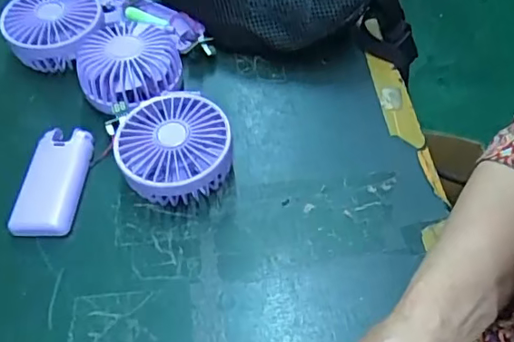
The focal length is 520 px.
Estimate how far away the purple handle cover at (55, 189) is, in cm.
40.5
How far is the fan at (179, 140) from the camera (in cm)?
40.9
